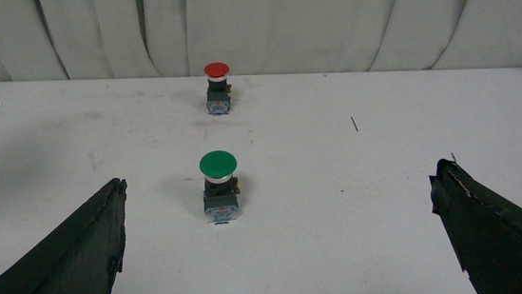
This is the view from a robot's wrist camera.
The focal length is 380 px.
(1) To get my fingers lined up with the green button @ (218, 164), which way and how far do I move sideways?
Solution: 0.026 metres left
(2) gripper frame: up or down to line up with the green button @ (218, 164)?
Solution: down
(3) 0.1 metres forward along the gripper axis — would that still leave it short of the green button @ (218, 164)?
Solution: yep
